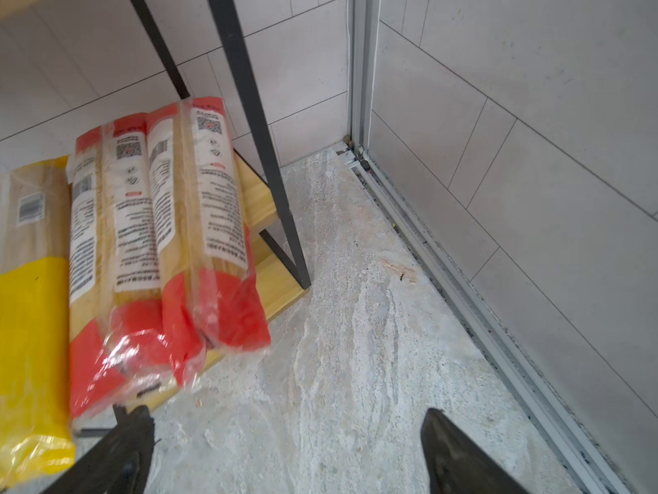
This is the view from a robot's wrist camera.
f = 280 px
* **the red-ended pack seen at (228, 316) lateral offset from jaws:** left by 38 millimetres
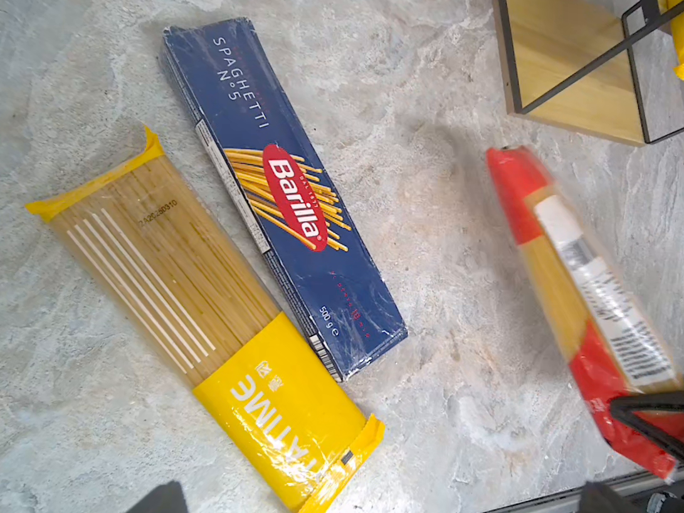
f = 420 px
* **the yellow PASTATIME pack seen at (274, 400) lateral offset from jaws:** left by 78 millimetres
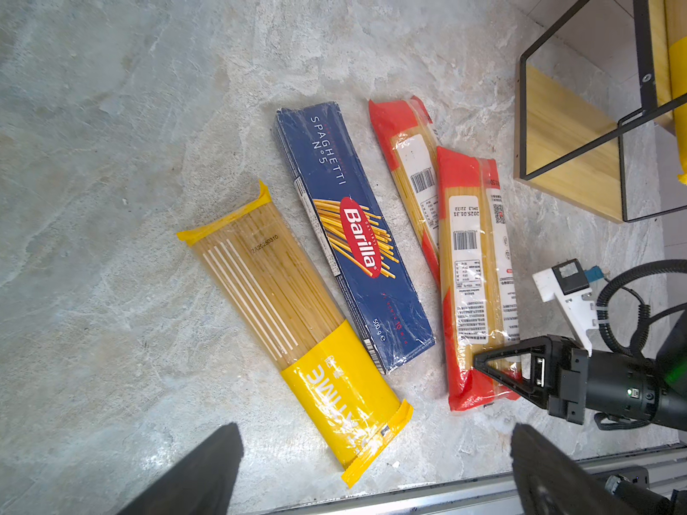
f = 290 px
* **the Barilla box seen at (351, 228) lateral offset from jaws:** left by 29 millimetres
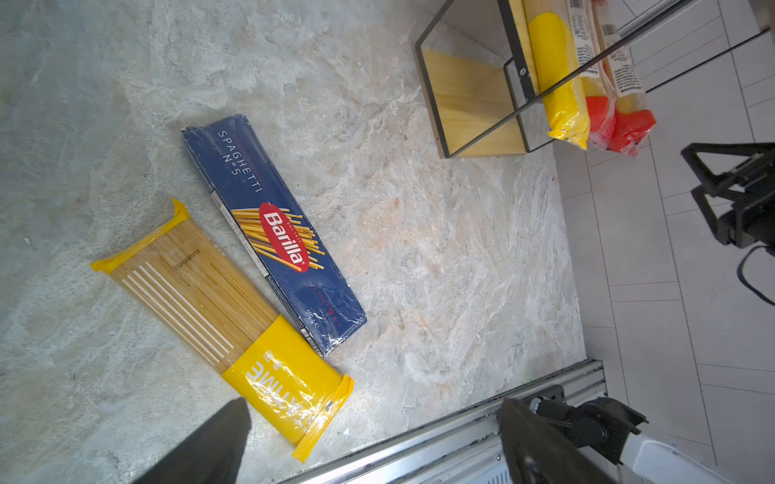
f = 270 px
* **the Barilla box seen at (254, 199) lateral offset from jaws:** left by 134 millimetres
